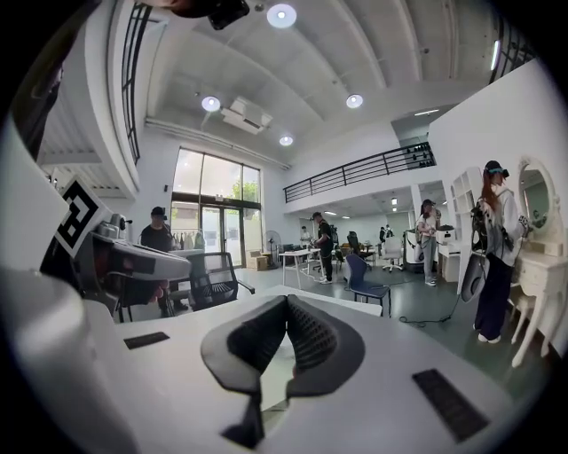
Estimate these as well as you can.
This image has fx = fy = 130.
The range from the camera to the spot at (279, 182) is 23.9 ft.
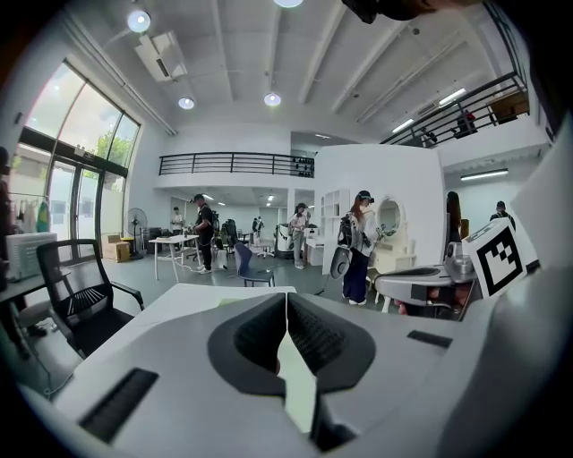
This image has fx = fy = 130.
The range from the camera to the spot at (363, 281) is 5.9 ft.
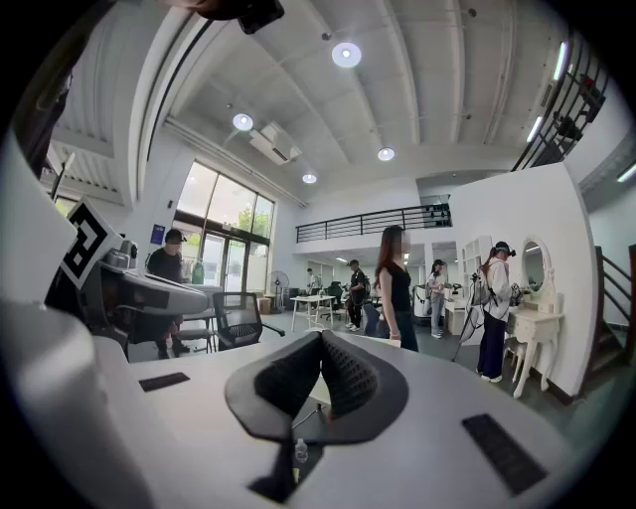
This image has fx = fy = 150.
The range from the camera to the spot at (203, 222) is 13.9 ft.
